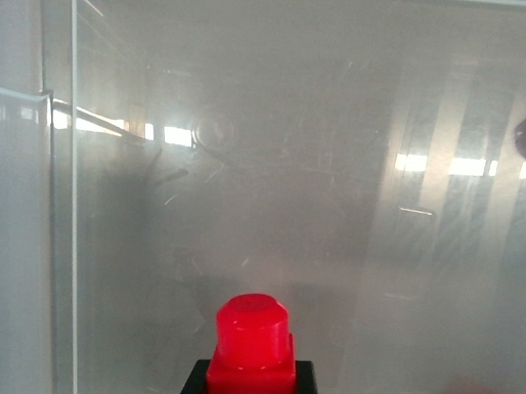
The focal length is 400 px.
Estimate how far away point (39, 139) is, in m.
0.183
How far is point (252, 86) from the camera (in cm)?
17.4
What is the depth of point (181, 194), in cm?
18.4
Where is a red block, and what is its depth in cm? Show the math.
Location: (251, 374)
Endpoints: (207, 378), (295, 377)
Size in the image = sqrt((295 - 207)**2 + (378 - 377)**2) = 88 px
Real size ~ 3.1 cm
Depth = focal length * real size / size in the image = 400 * 3.1 / 88 = 14.1 cm
